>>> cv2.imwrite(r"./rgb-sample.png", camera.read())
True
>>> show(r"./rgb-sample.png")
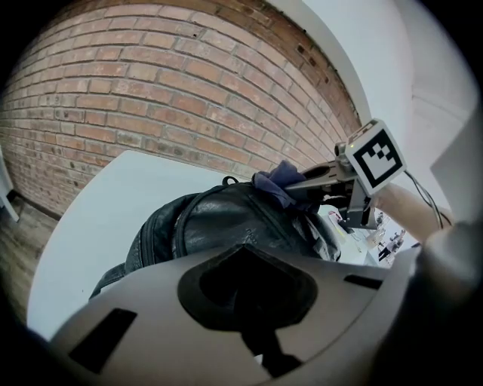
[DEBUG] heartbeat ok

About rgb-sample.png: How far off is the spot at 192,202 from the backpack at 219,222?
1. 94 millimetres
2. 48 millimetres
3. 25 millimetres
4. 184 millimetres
2. 48 millimetres
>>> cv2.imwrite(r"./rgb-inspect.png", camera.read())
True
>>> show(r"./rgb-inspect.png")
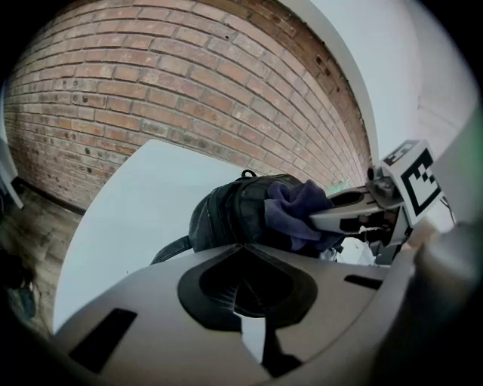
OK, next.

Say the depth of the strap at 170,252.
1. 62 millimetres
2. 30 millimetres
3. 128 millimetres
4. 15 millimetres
3. 128 millimetres
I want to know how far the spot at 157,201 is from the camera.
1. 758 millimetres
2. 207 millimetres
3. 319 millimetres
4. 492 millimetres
2. 207 millimetres
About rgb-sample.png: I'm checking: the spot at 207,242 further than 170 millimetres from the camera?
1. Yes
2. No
2. No
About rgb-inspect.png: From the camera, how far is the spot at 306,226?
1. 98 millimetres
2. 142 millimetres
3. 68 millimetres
2. 142 millimetres
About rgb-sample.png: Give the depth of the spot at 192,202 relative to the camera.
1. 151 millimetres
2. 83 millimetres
1. 151 millimetres
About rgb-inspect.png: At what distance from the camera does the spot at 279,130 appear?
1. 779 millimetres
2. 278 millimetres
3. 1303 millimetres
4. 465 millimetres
4. 465 millimetres
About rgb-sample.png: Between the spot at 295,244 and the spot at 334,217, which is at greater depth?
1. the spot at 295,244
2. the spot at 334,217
2. the spot at 334,217
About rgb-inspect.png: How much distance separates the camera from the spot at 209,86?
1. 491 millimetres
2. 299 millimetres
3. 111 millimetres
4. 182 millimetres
2. 299 millimetres
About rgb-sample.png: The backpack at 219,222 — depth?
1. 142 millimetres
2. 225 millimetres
1. 142 millimetres
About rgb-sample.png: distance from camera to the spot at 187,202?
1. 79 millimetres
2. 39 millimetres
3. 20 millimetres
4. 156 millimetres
4. 156 millimetres
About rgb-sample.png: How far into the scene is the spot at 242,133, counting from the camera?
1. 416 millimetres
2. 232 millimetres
1. 416 millimetres
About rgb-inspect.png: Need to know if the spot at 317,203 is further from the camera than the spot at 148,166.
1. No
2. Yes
1. No
